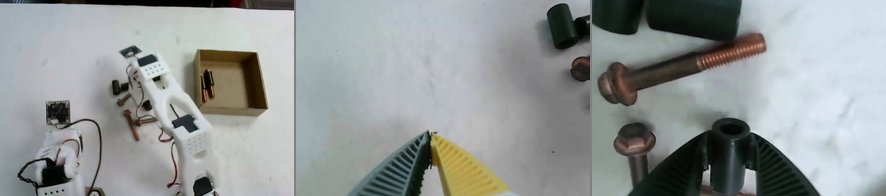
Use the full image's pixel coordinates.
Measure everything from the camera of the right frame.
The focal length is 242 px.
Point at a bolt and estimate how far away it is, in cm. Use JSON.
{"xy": [682, 67], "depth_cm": 11.3}
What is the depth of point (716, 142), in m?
0.118
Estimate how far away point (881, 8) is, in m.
0.101
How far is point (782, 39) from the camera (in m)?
0.108
